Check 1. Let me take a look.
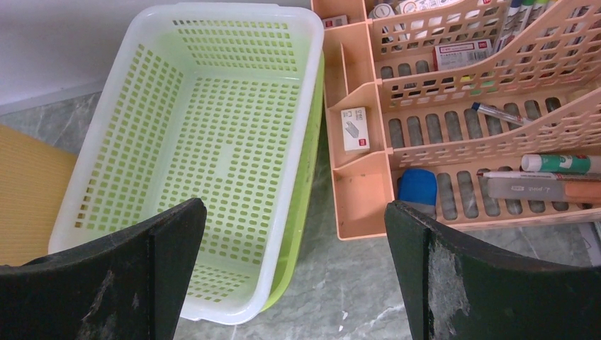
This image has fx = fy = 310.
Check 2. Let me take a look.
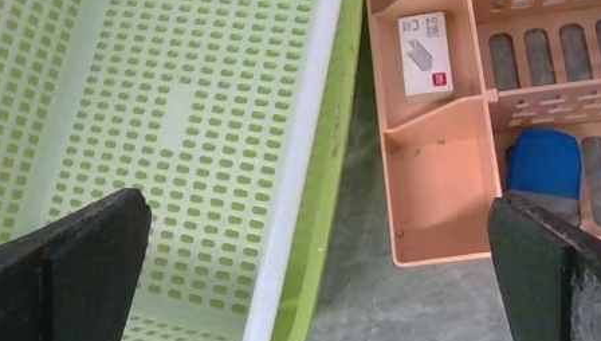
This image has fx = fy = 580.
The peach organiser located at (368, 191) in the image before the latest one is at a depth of 39.4 cm.
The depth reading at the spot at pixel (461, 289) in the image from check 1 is 7.6 cm.
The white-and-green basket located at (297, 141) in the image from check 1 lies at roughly 31.6 cm from the camera.
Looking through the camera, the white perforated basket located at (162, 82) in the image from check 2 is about 44.7 cm away.
